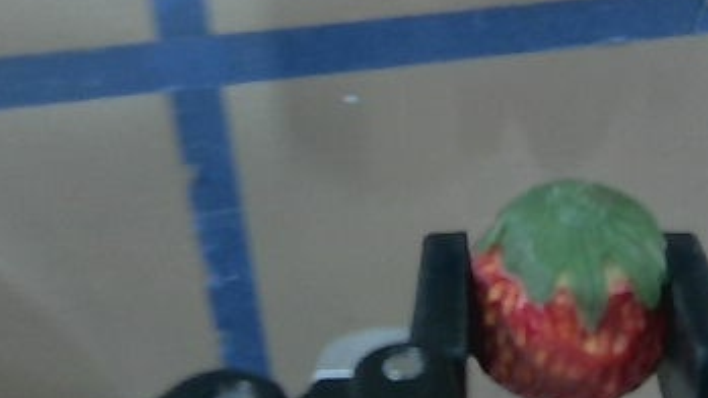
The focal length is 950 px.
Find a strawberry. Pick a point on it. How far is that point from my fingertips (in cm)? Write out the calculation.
Where the fingertips would meet: at (562, 294), depth ≈ 15.9 cm
Strawberry: at (571, 269), depth ≈ 13.5 cm
Forward = object depth - fingertip depth = 13.5 - 15.9 = -2.4 cm
Right of the fingertips ≈ -0.1 cm
Down from the fingertips ≈ -1.0 cm
Straight-line distance = √(forward² + right² + down²) = √((-2.4)² + (-0.1)² + (-1.0)²) = 2.6 cm
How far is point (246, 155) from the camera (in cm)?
16.6
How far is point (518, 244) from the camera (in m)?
0.14
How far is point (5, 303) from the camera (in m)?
0.17
